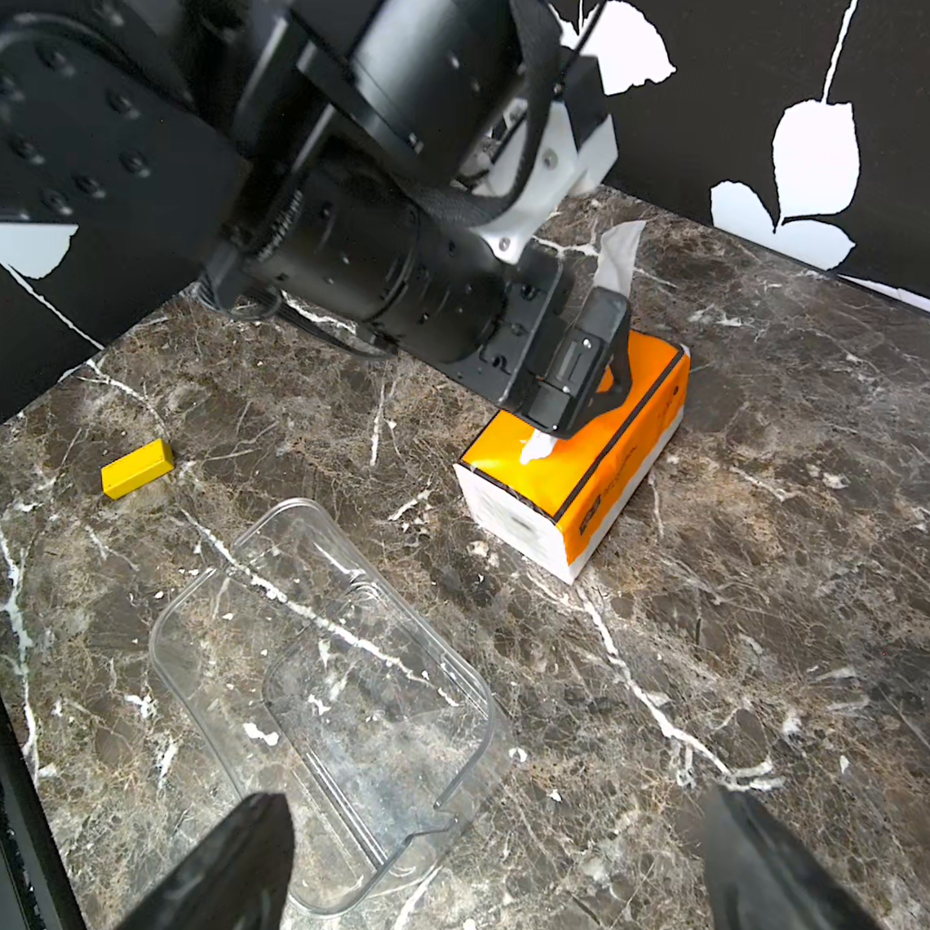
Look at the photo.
To grasp the tissue box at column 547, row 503, the jaws have to slide right.
In this image, the depth of the tissue box is roughly 33.1 centimetres.
